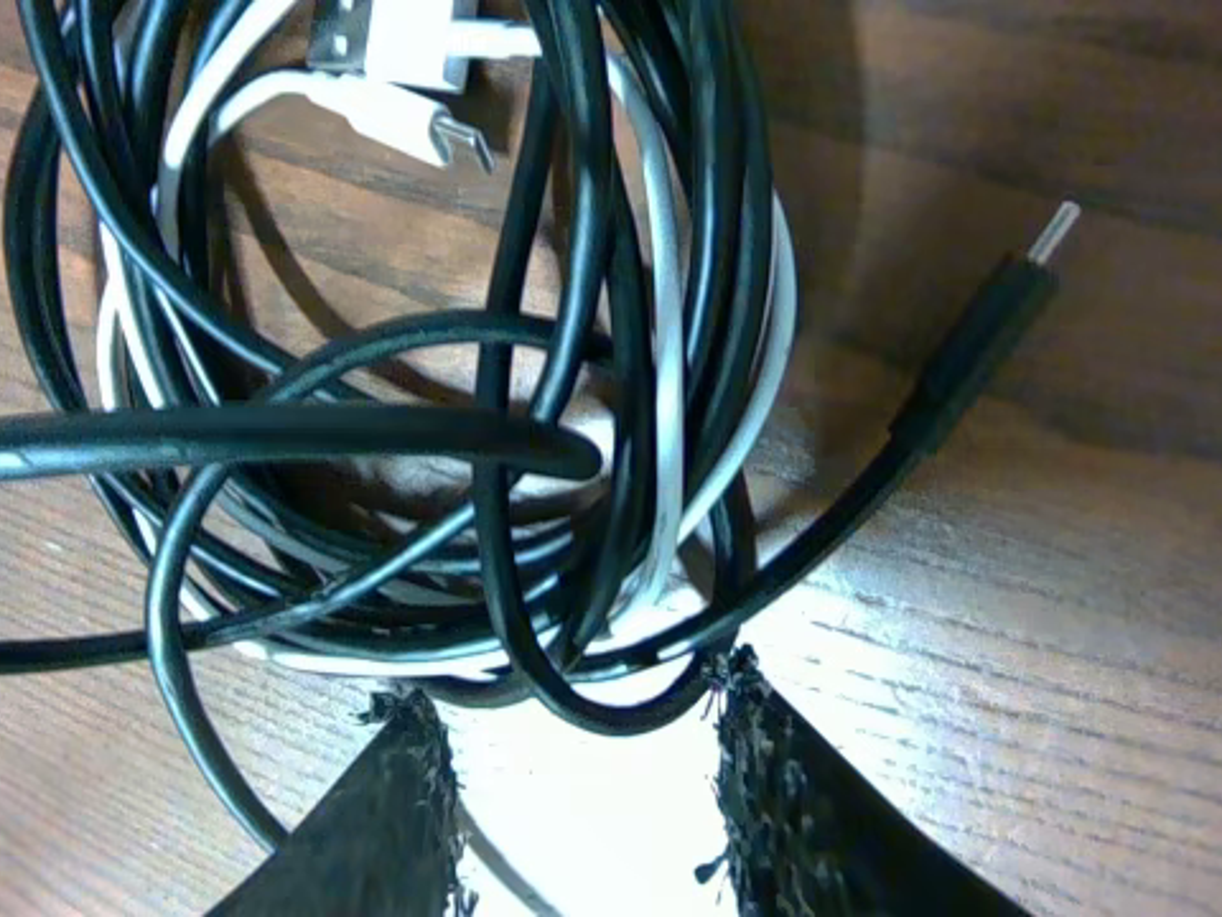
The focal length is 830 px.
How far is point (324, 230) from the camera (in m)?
0.133
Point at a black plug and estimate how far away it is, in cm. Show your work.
Pixel: (1014, 294)
Opposite edges: (904, 444), (1076, 207)
Apparent size = √((1076 - 904)² + (444 - 207)²) = 293 px
Actual size ≈ 3.4 cm
Depth = focal length × actual size / apparent size = 830 × 3.4 / 293 = 9.6 cm
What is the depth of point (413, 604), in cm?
13.2
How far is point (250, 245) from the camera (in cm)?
13.9
